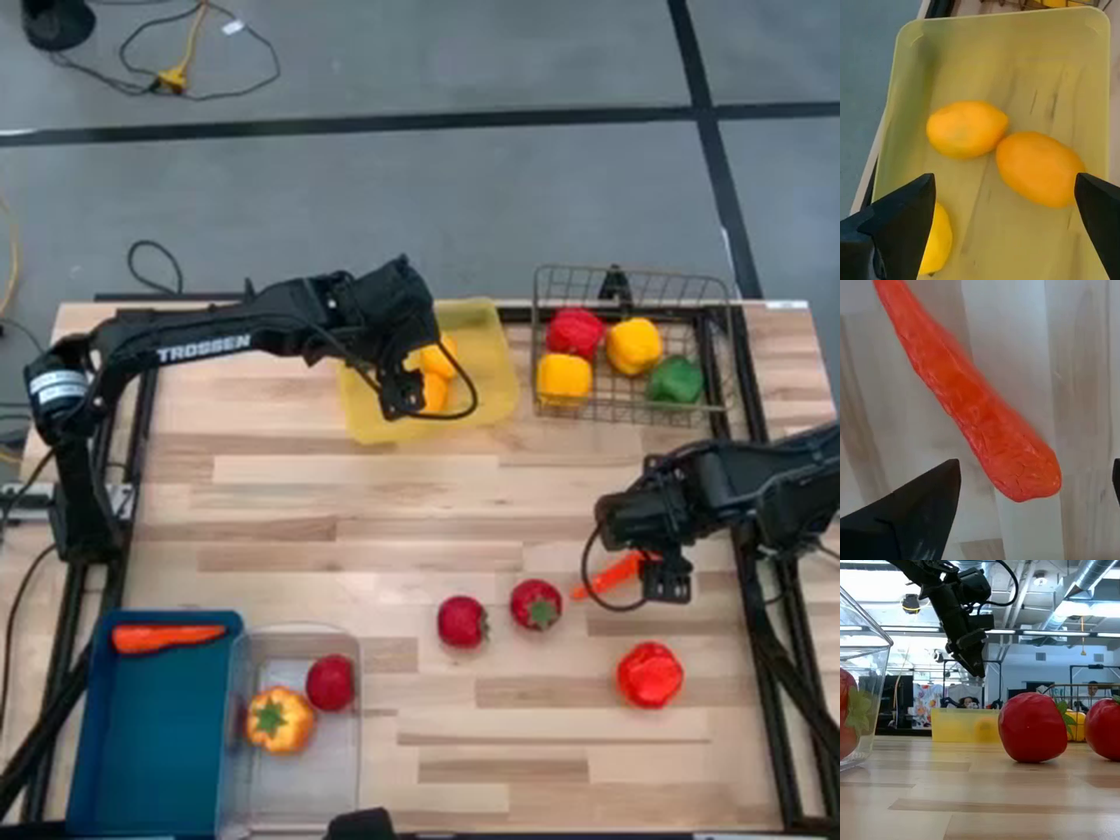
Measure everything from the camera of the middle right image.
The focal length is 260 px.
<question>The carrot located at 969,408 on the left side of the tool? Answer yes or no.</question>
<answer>Yes</answer>
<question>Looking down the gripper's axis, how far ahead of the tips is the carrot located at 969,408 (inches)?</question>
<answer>About 1.1 in</answer>
